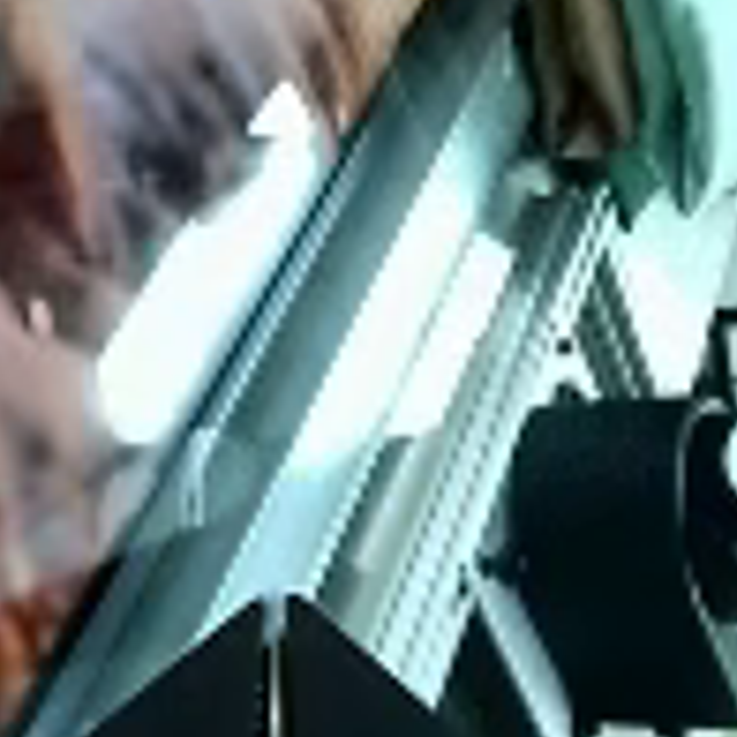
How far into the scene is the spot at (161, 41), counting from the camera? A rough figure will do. 56 cm.
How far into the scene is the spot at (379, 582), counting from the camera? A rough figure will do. 66 cm.
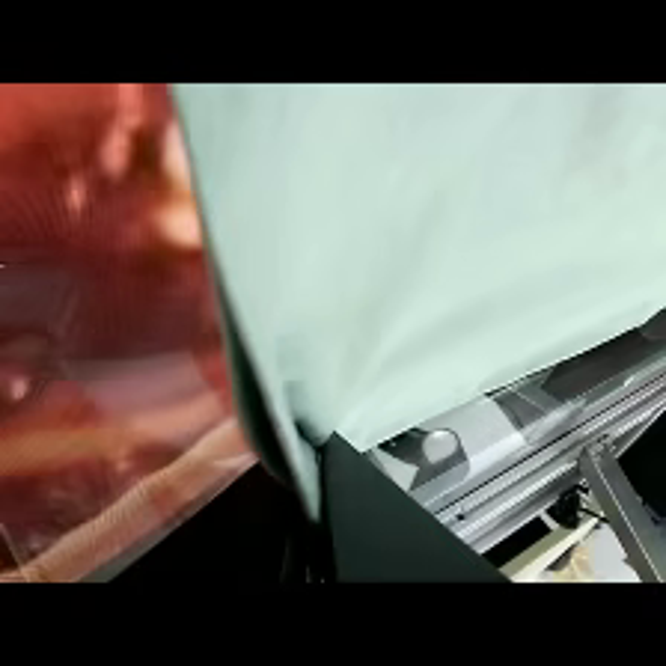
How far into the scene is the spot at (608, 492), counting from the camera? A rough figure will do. 55 cm.
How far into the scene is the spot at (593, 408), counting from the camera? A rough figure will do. 54 cm.
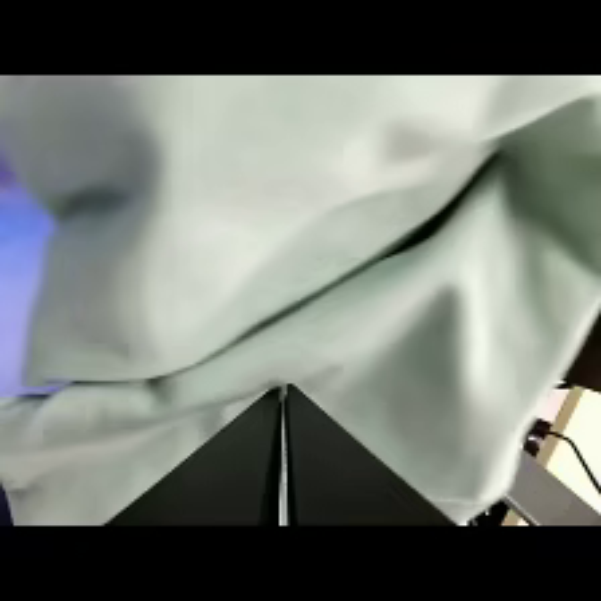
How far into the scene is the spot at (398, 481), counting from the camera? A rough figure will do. 11 cm.
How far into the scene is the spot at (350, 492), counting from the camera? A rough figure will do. 11 cm.
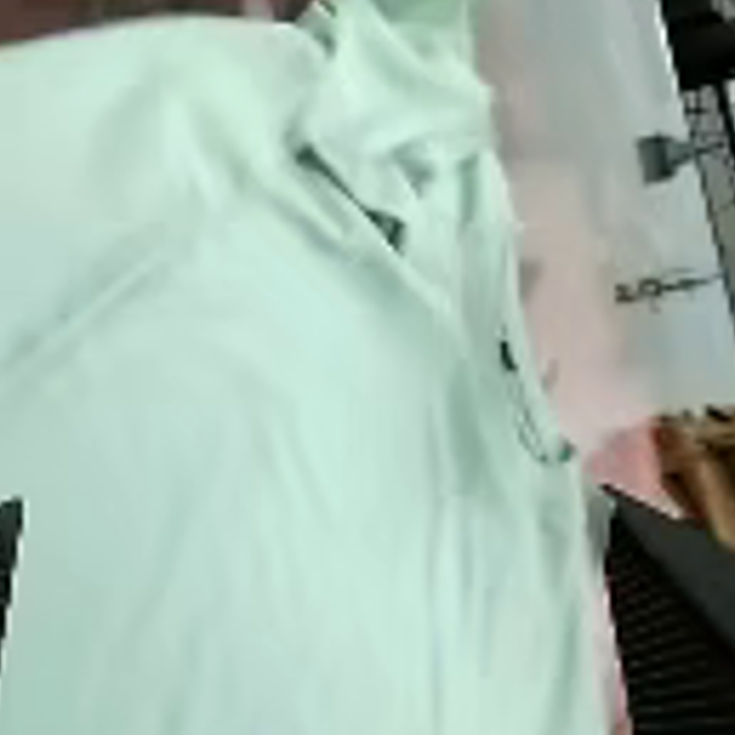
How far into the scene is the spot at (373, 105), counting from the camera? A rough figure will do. 65 cm.
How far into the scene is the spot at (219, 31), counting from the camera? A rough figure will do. 54 cm.
